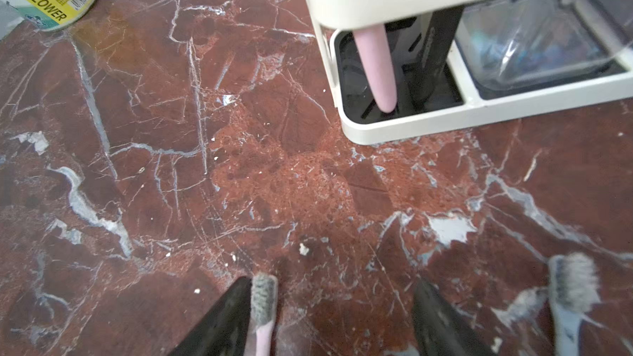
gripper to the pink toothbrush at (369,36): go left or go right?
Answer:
My answer: right.
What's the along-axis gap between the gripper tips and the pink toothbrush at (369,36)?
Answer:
33 millimetres along the approach axis.
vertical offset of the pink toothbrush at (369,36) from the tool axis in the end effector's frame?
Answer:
Shift 84 millimetres up.
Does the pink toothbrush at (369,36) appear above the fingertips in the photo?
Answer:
Yes.
